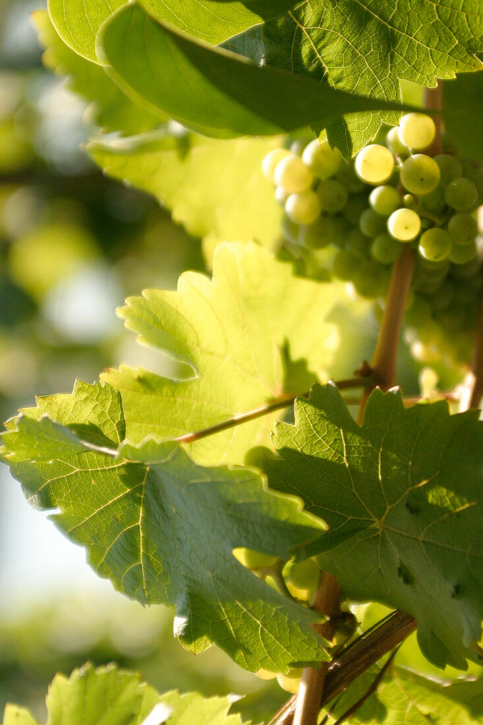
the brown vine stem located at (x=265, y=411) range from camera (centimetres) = 35.3
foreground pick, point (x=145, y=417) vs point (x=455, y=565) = point (x=455, y=565)
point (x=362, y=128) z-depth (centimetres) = 32.2
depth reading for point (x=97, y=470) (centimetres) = 32.4
